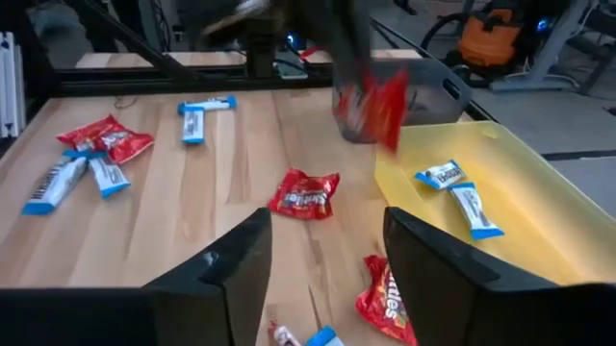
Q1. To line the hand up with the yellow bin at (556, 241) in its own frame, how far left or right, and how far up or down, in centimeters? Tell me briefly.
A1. It's 28.1 cm right and 14.8 cm down.

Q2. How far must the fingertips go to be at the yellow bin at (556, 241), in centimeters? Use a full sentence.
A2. The straight-line distance between the gripper tips and the yellow bin at (556, 241) is 38.2 cm.

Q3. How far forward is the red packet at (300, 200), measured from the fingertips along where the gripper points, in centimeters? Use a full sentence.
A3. Along the tool axis, the red packet at (300, 200) sits beyond the tool tip by 24.2 cm.

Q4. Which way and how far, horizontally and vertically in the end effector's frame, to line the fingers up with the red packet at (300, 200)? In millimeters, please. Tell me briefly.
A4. Go 18 mm left and 108 mm down.

